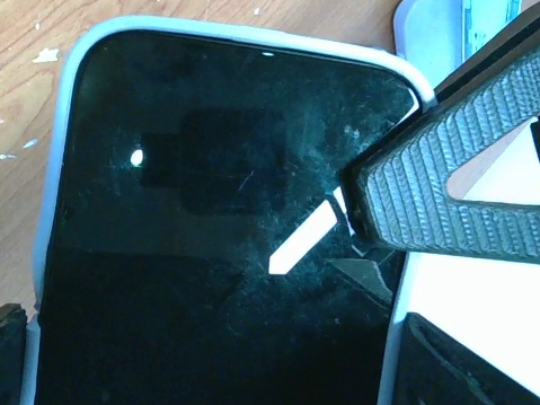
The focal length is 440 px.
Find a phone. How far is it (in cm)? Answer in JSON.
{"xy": [214, 306], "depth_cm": 8.6}
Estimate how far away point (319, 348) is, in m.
0.088
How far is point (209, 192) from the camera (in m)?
0.085
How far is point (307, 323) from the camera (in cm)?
8.7
